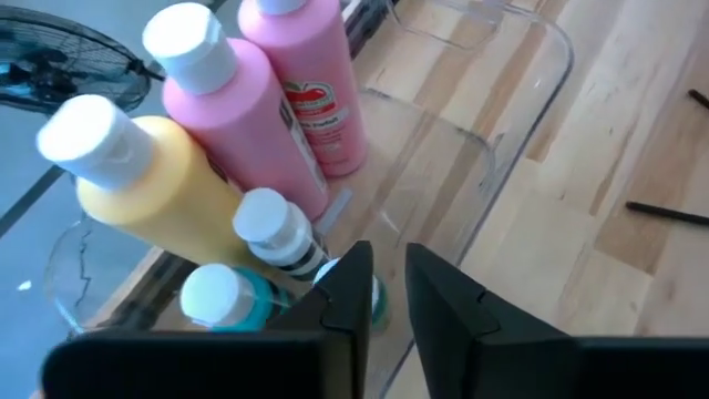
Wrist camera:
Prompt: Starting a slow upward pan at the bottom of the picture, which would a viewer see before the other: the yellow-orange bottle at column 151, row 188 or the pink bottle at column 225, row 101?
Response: the yellow-orange bottle

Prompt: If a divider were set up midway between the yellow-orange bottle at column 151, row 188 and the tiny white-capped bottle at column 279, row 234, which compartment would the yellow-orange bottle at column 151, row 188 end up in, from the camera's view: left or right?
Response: left

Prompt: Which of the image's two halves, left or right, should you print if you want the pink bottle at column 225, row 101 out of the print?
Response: right

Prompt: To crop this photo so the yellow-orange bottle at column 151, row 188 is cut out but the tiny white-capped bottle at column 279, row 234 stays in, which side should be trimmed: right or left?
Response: left

